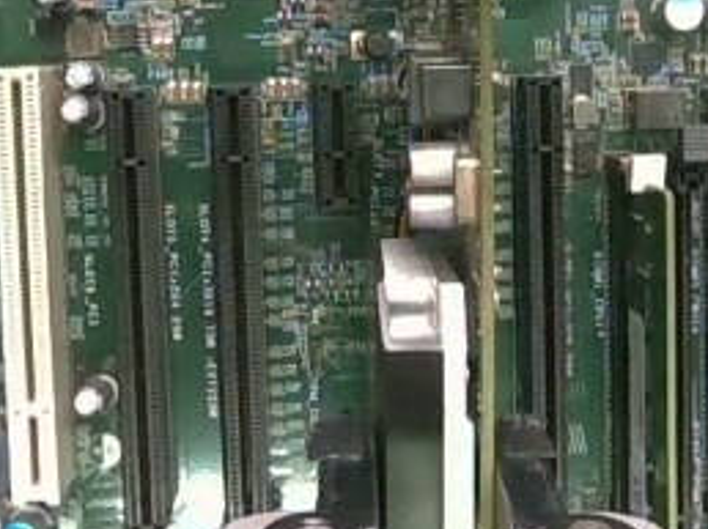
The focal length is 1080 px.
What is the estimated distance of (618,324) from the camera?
0.23 meters

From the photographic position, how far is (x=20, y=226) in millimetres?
211

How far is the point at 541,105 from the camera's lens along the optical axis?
0.22m

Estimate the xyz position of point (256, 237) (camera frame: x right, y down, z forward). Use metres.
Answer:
(-0.020, -0.006, 0.221)

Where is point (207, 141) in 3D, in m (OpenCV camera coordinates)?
(-0.030, -0.025, 0.220)

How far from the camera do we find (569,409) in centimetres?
23.1

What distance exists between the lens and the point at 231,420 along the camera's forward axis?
0.753 ft

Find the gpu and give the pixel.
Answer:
(426, 385)

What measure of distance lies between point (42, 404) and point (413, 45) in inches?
4.02

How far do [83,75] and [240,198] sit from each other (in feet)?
0.13

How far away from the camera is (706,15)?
0.22 metres

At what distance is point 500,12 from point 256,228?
6.7cm

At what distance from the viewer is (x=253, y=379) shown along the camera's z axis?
228mm

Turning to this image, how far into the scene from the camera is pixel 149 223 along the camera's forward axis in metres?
0.22

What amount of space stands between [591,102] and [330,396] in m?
0.08
